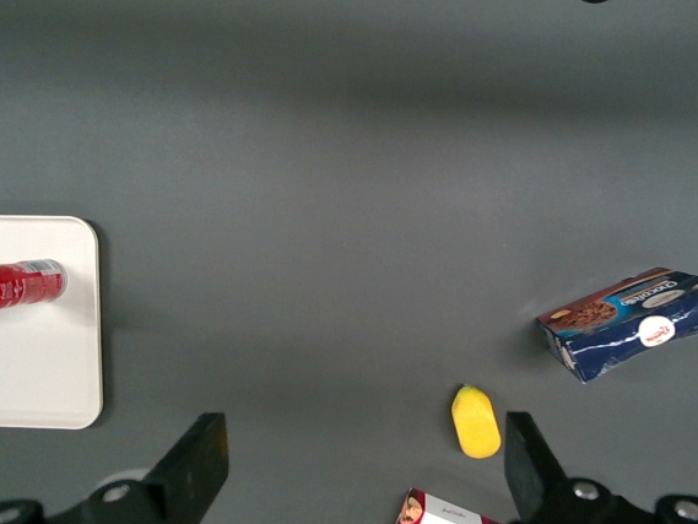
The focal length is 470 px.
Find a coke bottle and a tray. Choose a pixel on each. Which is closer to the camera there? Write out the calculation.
Coke bottle: at (28, 282), depth ≈ 51.7 cm
Tray: at (48, 369), depth ≈ 59.1 cm
Comparison: 51.7 < 59.1
Closer: coke bottle
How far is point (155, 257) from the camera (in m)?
0.58
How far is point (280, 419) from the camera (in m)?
0.58
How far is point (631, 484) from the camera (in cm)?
56.6
